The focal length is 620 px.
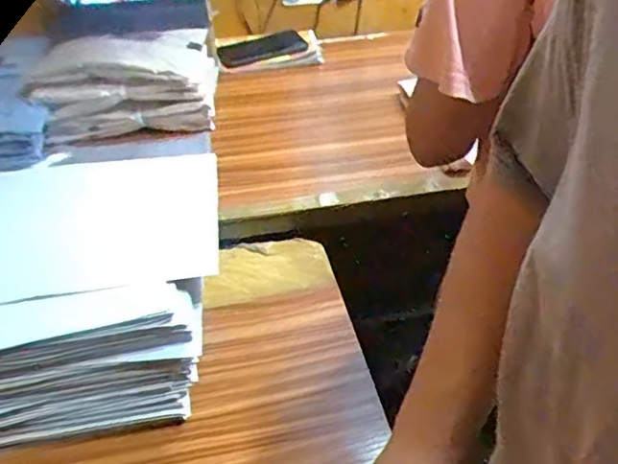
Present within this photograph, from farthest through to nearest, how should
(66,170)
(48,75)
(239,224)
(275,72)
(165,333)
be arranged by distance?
(275,72) → (48,75) → (239,224) → (66,170) → (165,333)

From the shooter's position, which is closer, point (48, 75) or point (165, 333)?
point (165, 333)

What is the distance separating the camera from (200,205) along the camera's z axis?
0.694 meters

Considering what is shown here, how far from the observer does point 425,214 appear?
804mm

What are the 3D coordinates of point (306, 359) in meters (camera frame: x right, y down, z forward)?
(-0.002, 0.122, 0.591)

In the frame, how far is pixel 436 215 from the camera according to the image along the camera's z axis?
809 millimetres

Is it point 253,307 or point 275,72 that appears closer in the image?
point 253,307

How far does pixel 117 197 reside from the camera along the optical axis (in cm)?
67.0

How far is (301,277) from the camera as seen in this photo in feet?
2.244

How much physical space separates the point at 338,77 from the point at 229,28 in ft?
0.939

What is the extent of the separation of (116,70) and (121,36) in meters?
0.073

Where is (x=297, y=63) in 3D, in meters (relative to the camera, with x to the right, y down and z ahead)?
(-0.021, -0.319, 1.177)

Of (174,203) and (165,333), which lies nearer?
(165,333)

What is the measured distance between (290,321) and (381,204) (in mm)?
243

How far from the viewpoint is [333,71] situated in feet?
3.830

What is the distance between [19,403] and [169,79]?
1.805ft

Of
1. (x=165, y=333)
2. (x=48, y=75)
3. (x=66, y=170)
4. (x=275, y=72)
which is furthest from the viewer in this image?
(x=275, y=72)

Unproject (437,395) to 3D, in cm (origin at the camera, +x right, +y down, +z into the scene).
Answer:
(8.7, 11.2, 42.3)

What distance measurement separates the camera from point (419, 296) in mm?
804

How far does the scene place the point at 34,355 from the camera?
46.4 centimetres

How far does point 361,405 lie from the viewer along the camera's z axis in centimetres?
54.3

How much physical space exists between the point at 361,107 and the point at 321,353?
0.536 m

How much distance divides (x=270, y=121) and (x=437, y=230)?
33.1cm
